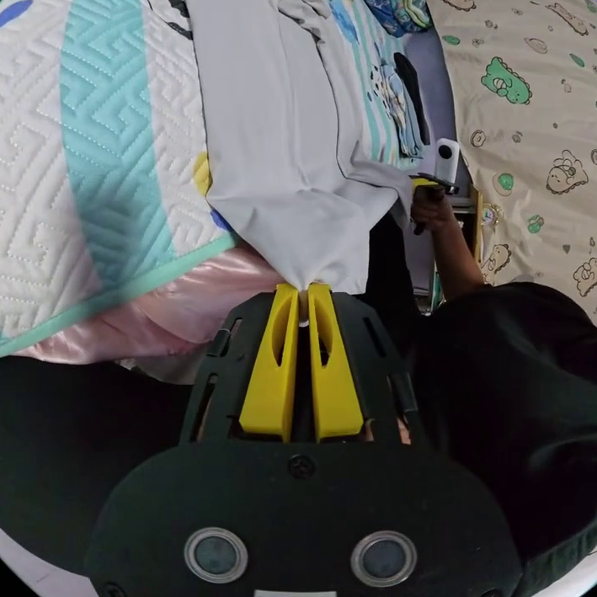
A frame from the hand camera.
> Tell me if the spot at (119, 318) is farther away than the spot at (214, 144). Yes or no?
no
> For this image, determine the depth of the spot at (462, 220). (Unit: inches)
31.7
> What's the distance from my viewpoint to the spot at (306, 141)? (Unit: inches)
11.2
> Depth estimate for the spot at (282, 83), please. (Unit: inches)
8.3
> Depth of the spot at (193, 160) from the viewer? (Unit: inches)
6.7
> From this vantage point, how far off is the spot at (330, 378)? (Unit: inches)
3.0
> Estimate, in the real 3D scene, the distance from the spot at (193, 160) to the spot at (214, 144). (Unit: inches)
1.0
